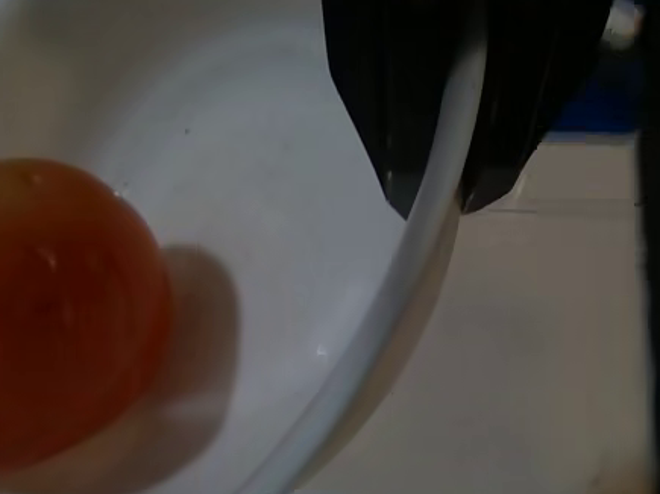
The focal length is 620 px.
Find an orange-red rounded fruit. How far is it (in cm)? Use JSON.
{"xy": [20, 317], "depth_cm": 11.3}
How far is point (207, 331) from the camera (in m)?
0.141
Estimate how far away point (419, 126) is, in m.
0.076
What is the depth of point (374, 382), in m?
0.075
